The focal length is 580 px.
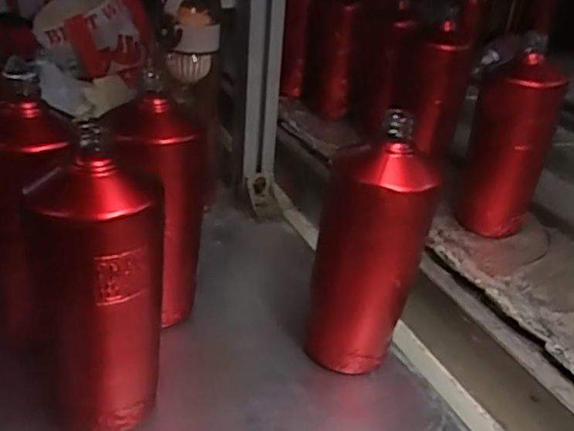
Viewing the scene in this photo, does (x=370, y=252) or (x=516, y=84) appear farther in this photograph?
(x=516, y=84)

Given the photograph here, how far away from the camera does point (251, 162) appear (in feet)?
2.476

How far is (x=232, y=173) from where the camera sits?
84.1cm

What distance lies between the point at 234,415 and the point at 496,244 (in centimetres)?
37.8

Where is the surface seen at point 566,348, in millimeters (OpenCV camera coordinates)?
(241, 114, 503)

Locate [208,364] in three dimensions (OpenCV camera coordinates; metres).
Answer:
(-0.067, 0.128, 0.502)

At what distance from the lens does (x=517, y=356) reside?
484mm

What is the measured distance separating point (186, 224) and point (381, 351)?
20.1cm

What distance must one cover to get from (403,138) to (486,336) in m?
0.198

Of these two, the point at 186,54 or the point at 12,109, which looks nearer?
the point at 12,109

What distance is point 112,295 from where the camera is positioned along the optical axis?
0.347 m

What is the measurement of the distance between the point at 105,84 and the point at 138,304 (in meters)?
0.501

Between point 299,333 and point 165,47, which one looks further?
point 165,47

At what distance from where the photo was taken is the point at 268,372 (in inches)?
19.20

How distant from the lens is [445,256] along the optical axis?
2.002 ft

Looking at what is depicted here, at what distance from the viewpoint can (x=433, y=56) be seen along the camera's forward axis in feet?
2.892

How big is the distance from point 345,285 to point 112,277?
193mm

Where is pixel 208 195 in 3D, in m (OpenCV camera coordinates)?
(-0.100, -0.025, 0.748)

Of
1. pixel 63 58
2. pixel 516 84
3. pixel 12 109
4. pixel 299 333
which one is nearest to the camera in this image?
pixel 12 109

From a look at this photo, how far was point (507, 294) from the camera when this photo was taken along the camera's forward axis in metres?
0.571

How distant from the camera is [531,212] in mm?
711

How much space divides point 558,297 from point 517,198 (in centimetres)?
13.0

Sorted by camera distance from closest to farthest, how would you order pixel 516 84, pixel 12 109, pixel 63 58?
1. pixel 12 109
2. pixel 516 84
3. pixel 63 58
